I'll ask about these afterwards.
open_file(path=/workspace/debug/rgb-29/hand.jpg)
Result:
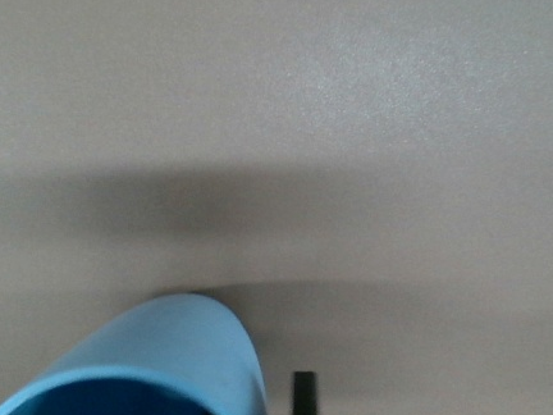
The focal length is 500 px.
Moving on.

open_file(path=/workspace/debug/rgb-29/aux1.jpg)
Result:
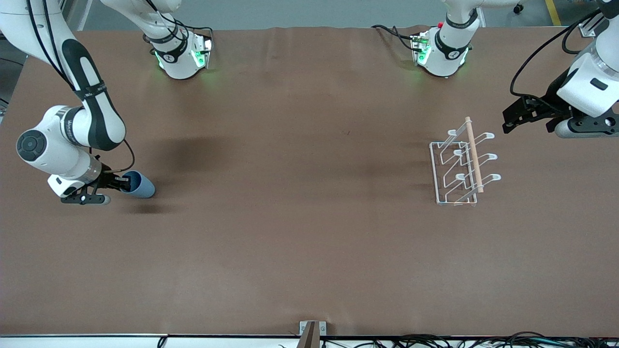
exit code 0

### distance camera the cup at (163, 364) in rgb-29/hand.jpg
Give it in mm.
Roughly 133mm from the viewpoint.

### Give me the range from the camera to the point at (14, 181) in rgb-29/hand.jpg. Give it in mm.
I'd estimate 213mm.

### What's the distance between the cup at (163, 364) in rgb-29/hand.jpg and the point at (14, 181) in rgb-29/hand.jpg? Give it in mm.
Looks like 125mm.

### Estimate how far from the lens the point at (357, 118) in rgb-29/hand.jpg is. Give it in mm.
202mm.

